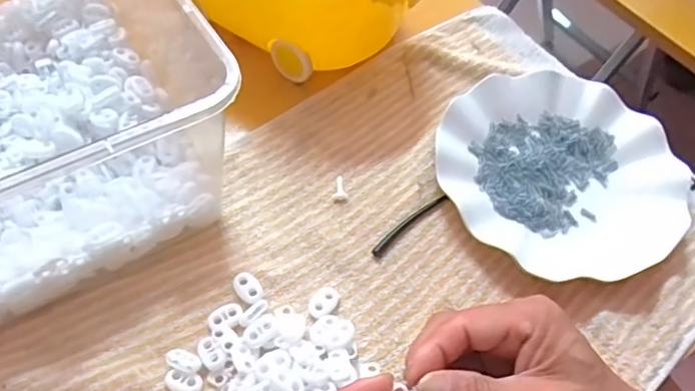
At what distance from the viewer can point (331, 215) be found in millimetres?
407

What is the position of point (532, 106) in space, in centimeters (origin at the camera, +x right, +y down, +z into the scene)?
(15.3, -7.3, 46.2)

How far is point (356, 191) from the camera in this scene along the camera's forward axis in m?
0.42

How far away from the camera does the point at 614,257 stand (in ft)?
1.27

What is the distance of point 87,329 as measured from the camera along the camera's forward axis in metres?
0.35

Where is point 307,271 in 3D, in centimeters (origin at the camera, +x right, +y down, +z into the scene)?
(-2.7, 5.2, 38.3)

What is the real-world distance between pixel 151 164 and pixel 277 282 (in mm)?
122

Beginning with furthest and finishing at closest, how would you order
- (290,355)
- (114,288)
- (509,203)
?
(509,203) > (114,288) > (290,355)

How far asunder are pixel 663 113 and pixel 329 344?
1.10 m

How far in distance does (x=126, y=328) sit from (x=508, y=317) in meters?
0.23

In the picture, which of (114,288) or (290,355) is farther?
(114,288)

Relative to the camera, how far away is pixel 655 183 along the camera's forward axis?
42.0cm

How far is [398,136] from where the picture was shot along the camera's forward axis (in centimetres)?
45.3

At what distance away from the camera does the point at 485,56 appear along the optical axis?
0.51 meters

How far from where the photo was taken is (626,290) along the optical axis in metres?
0.38

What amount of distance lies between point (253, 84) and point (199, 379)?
0.884ft

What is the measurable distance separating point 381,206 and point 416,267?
5.5cm

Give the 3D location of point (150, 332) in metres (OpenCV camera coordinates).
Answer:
(-0.125, 0.087, 0.355)

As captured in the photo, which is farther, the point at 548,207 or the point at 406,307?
the point at 548,207

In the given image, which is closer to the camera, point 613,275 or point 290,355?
point 290,355

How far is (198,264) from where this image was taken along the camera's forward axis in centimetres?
38.3

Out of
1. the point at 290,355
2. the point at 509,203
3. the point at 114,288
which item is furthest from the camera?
the point at 509,203

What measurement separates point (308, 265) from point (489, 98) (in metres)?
0.20
